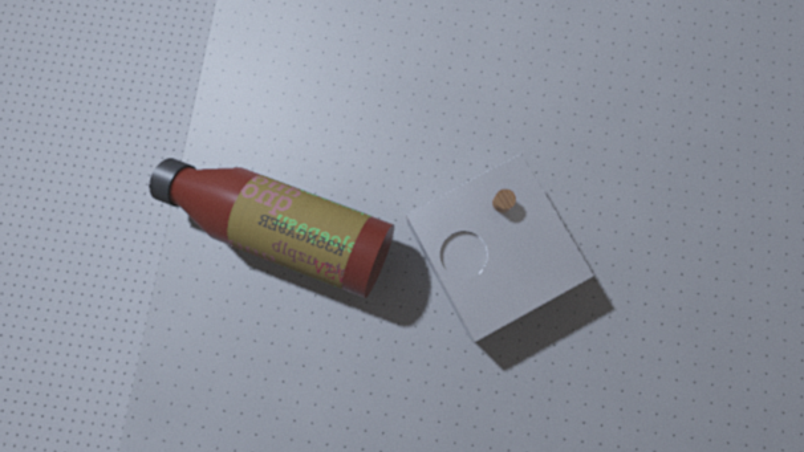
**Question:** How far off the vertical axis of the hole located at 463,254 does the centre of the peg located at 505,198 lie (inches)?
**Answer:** About 1.6 inches.

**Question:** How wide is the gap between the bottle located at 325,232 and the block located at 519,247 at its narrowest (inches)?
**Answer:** About 0.3 inches.

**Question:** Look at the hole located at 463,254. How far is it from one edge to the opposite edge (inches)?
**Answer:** About 1.2 inches.

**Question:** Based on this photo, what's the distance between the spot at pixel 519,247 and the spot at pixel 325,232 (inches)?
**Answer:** About 4.7 inches.

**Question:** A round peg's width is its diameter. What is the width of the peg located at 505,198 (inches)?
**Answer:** About 0.5 inches.

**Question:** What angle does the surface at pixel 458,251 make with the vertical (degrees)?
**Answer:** About 90 degrees.

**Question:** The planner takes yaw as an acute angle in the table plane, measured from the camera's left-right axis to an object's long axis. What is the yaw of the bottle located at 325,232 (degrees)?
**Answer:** About 21 degrees.

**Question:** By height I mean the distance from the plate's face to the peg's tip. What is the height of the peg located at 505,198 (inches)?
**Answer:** About 0.5 inches.

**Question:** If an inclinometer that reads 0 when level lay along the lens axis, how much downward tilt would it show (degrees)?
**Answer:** About 80 degrees.

